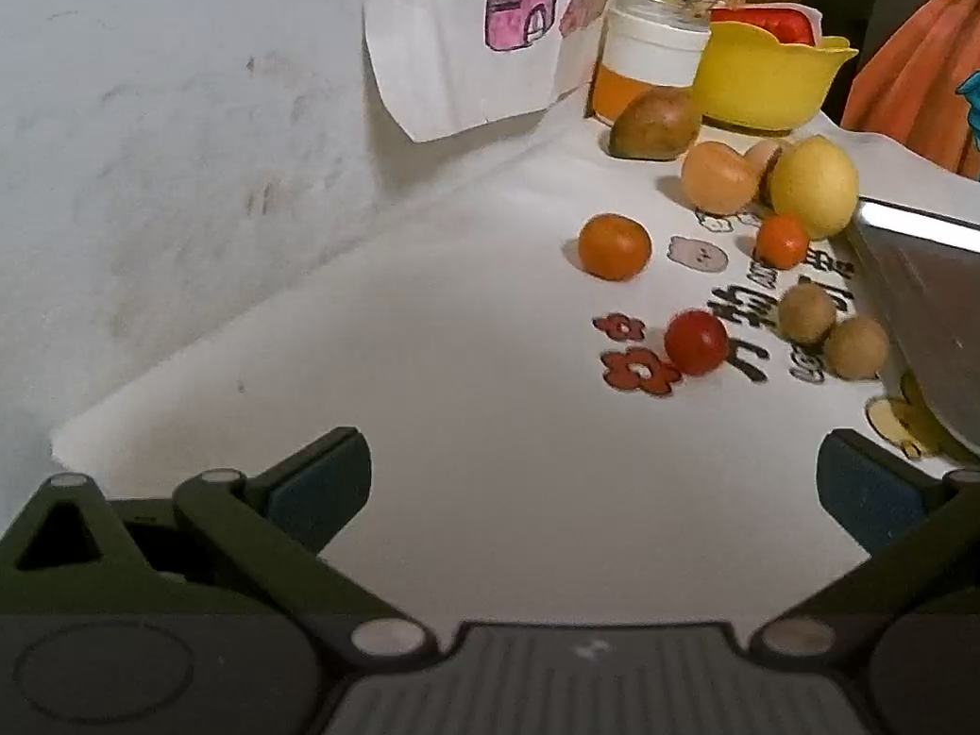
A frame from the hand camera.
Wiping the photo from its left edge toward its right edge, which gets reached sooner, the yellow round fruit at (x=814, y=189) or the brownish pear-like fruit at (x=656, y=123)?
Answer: The brownish pear-like fruit
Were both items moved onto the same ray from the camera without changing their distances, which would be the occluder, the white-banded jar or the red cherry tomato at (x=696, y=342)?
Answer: The red cherry tomato
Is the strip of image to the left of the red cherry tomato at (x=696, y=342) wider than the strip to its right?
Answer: Yes
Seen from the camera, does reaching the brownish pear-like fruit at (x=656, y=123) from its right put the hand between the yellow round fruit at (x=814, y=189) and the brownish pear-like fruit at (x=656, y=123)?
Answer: Yes
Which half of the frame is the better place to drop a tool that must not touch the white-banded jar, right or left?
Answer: Left
